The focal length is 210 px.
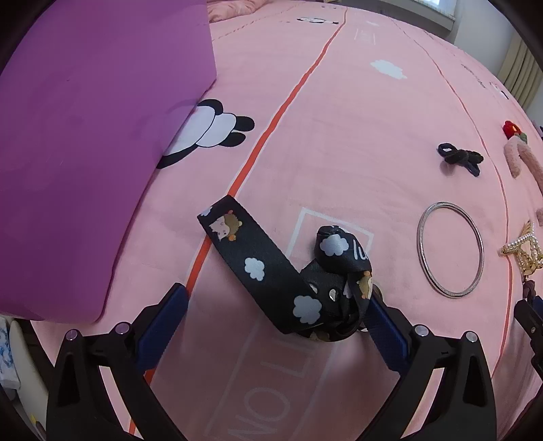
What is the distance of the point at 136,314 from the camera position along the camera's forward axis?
102mm

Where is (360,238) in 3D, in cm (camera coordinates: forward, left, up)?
(11.5, -5.2, -0.7)

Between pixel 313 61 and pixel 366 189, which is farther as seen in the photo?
pixel 313 61

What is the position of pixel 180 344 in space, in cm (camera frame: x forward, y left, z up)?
(9.5, 5.2, -6.7)

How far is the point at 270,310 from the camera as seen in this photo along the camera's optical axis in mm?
82

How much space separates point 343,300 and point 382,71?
1.031 feet

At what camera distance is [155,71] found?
10.3cm

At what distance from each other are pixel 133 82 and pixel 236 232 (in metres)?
0.12

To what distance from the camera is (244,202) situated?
0.420 feet

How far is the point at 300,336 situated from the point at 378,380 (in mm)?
55

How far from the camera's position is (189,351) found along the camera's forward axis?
94 millimetres

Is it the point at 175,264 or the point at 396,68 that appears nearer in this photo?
the point at 175,264

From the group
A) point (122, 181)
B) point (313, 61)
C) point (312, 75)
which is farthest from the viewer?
point (313, 61)

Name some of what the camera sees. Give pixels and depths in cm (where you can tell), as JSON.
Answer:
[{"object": "black cartoon-print strap keychain", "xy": [288, 282], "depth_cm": 8.4}, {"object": "silver bangle", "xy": [450, 249]}, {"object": "purple bin", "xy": [85, 136]}]

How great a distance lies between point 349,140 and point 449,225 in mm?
103

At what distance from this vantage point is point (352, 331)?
0.267ft

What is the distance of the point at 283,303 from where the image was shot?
82 millimetres

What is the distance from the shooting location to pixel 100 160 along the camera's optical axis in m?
0.09
